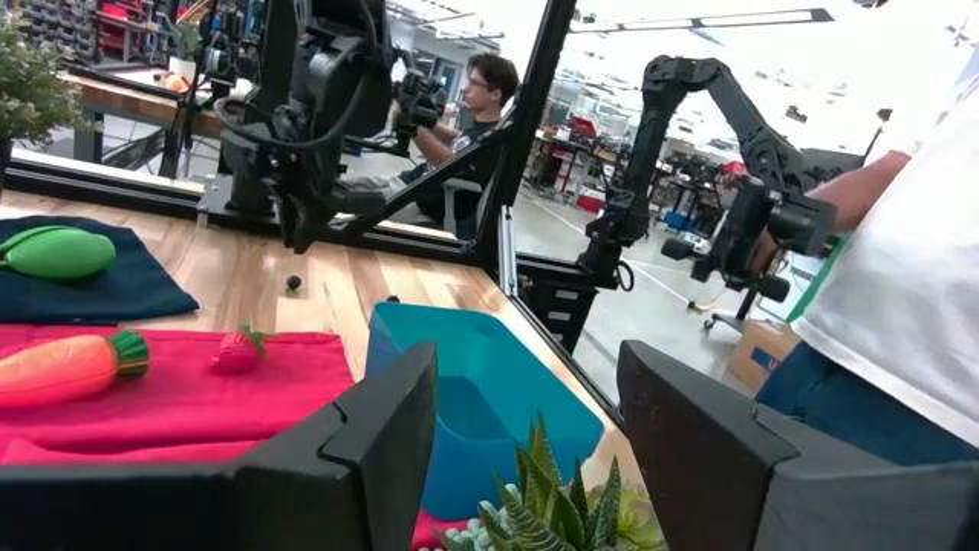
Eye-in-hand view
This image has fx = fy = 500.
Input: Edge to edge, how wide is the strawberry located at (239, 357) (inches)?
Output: 1.3 inches
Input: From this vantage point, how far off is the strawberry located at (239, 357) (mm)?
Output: 388 millimetres
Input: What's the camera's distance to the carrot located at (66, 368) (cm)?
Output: 30.3 centimetres
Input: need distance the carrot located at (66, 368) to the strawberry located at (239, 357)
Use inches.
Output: 4.2 inches
